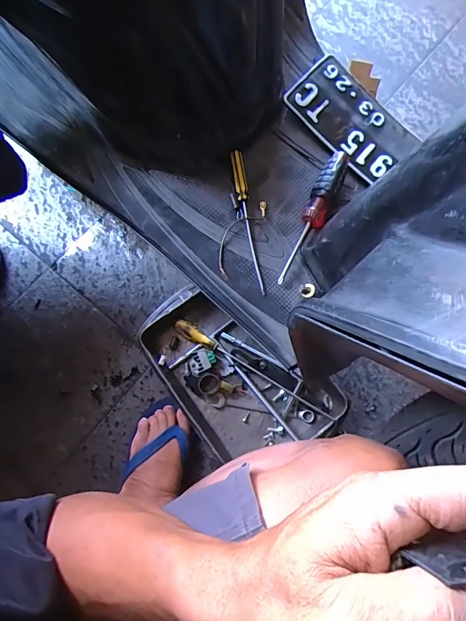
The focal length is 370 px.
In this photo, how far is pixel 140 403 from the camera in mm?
687

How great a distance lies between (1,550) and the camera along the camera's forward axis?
24.7cm

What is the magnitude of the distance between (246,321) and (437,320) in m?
0.276

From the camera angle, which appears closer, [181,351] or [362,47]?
[181,351]

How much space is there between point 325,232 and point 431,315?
26.2 centimetres

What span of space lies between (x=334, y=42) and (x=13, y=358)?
3.372 ft

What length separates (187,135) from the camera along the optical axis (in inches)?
16.13

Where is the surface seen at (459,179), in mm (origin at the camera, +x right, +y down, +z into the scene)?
(150, -86, 243)

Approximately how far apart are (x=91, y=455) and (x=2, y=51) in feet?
1.962

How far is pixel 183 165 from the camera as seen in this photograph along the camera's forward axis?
0.455 meters

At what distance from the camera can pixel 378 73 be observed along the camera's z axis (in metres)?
0.899

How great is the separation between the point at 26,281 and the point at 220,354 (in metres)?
0.437

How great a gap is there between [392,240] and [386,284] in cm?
6.0

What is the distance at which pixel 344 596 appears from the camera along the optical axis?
0.421 feet

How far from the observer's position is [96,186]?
1.478ft

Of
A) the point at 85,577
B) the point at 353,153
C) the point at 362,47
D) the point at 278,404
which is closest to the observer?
the point at 85,577

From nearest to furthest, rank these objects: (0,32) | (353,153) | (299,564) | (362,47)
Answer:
(299,564) < (0,32) < (353,153) < (362,47)

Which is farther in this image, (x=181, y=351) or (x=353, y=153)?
(x=181, y=351)

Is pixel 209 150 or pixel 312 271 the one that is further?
pixel 312 271

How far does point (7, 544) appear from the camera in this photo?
0.253 m

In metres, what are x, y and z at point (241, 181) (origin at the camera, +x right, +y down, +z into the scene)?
(0.011, -0.166, 0.472)

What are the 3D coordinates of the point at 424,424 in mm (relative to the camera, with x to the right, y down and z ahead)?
(193, 115, 372)

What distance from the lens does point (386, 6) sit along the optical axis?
96.0cm
